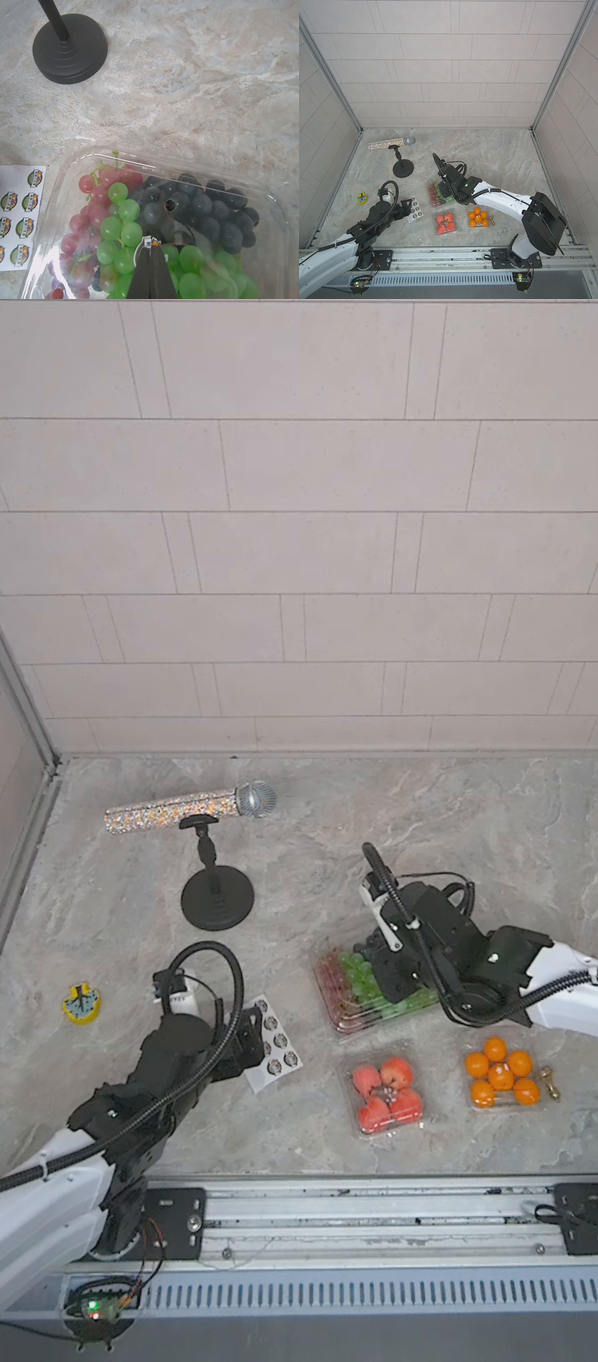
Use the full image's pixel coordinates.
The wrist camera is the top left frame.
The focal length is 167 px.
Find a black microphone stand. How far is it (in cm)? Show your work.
Location: (69, 49)
Edge pixels: (34, 39), (108, 48)
Apparent span = sqrt((108 - 34)**2 + (48 - 39)**2) = 75 px
Physical span ~ 11.7 cm
Distance from the camera = focal length * physical span / apparent span = 167 * 11.7 / 75 = 26.1 cm
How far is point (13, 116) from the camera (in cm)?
25.1
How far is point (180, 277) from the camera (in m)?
0.125
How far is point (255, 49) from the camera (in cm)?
26.2
